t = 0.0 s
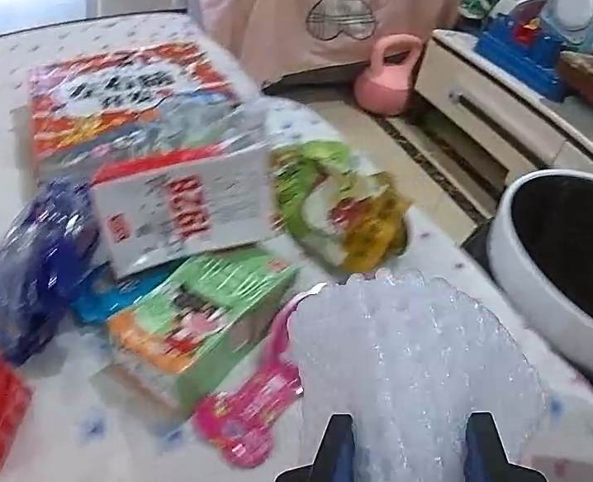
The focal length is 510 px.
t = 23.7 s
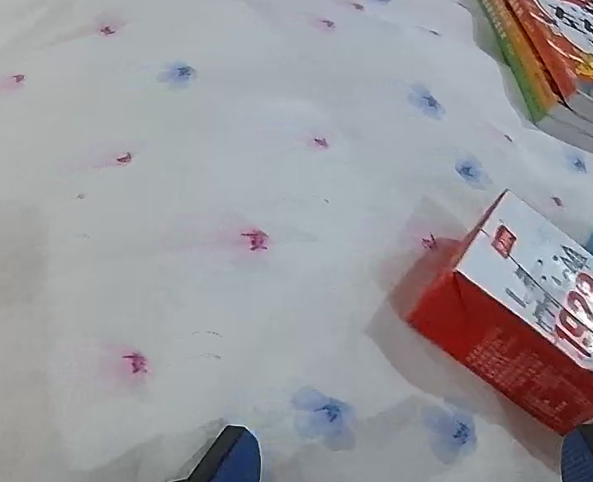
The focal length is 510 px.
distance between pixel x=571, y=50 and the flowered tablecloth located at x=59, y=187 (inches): 10
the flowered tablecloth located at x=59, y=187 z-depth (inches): 6
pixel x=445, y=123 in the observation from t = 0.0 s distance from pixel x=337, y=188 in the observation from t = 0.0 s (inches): 48
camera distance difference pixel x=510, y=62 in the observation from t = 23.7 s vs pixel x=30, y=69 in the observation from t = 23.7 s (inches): 3
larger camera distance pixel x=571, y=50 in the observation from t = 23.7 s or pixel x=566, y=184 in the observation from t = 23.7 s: pixel x=571, y=50 in the observation from t = 23.7 s
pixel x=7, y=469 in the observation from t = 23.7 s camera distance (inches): 4
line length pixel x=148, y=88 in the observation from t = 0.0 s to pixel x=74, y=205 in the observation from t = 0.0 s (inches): 7
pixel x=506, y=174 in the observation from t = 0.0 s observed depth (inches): 47
